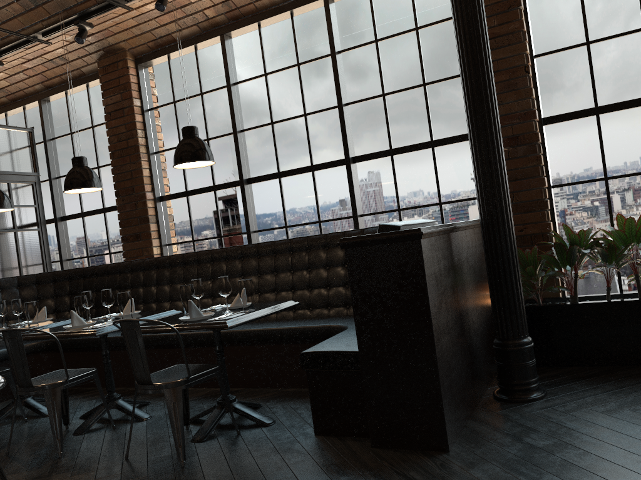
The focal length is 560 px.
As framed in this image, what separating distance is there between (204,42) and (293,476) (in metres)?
4.73

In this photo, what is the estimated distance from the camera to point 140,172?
6275mm

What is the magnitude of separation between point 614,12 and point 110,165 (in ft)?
18.0

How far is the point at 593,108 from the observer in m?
4.35

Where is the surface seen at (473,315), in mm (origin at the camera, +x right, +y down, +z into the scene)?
(1009, 497, 3659)

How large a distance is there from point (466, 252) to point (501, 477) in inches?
61.3

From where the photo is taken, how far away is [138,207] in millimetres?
6323

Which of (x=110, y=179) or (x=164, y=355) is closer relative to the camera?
(x=164, y=355)

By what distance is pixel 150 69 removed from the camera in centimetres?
638

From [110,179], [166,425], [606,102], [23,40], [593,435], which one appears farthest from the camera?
[110,179]

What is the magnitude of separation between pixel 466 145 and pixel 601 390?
2288mm

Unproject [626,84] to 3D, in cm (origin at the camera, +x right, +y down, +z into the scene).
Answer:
(235, -120, 426)

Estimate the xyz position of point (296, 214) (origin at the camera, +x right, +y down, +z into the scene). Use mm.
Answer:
(-245, -264, 5637)

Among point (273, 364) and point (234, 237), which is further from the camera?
point (234, 237)

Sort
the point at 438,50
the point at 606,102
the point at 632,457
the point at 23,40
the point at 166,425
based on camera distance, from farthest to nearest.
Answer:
the point at 23,40, the point at 438,50, the point at 606,102, the point at 166,425, the point at 632,457

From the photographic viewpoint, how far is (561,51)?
4441 mm

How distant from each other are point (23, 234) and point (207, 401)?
3953mm

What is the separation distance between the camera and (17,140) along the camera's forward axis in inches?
274

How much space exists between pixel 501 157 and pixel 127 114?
4.47 meters

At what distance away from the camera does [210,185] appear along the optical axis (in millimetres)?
6103

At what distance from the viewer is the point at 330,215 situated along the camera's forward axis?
5463 millimetres

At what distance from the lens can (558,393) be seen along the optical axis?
349cm

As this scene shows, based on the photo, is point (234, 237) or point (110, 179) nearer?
point (234, 237)
